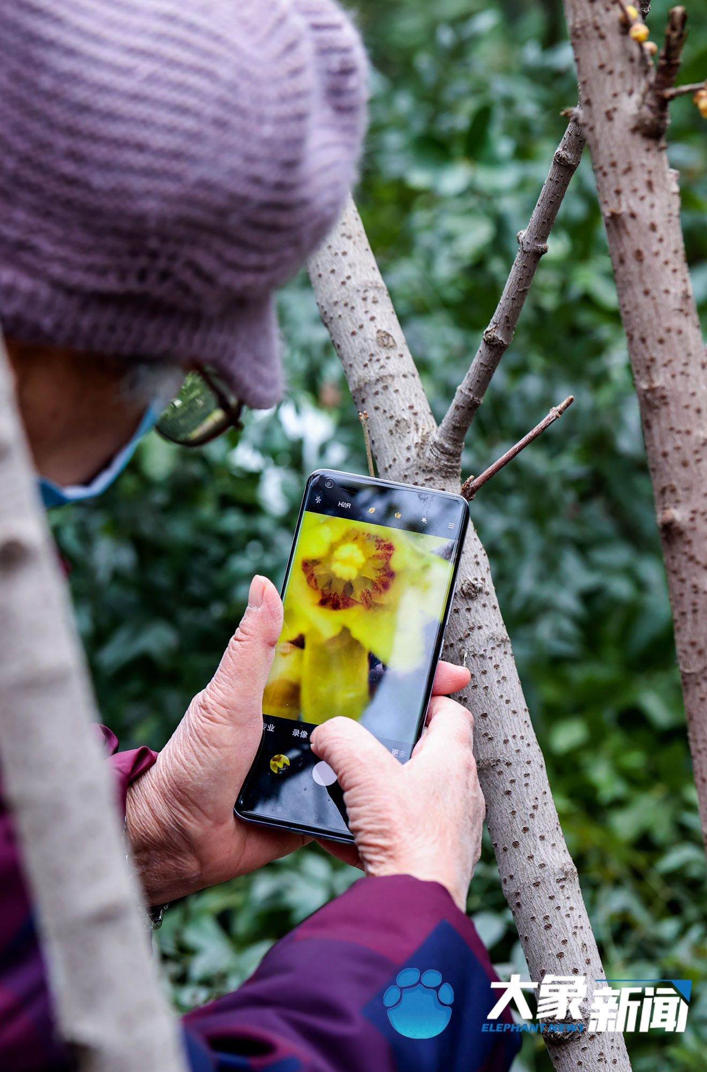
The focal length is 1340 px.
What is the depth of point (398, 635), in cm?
65.1
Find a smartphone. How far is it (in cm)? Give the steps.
Location: (353, 637)
Edges: (289, 826), (405, 485)
Apparent span = √((405 − 289)² + (826 − 485)²) = 360 px
Physical span ≈ 17.6 cm
Distance = focal length × physical span ÷ apparent span = 1340 × 17.6 ÷ 360 = 65.5 cm
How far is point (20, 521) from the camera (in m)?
0.393
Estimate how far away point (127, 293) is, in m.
0.473
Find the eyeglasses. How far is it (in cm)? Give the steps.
Location: (199, 410)
Edges: (163, 437), (228, 389)
Apparent span = √((228 − 163)² + (437 − 389)²) = 81 px
Physical span ≈ 3.7 cm
Distance = focal length × physical span ÷ apparent span = 1340 × 3.7 ÷ 81 = 61.2 cm
